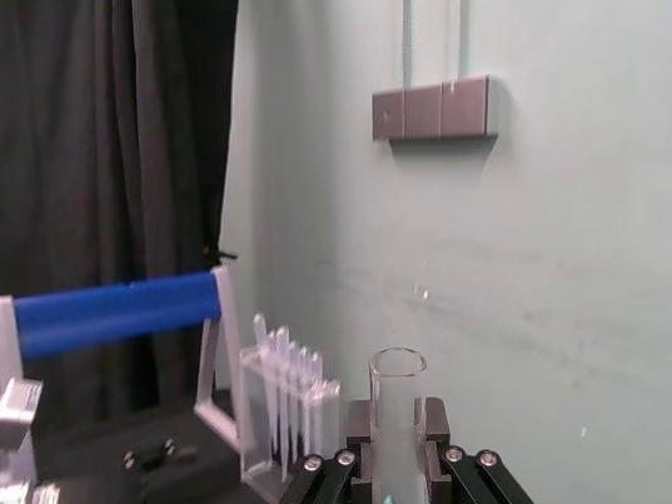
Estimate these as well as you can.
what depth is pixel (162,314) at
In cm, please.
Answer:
69.6
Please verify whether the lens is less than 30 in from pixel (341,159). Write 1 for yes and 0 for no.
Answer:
0
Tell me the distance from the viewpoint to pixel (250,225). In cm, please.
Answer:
144.3
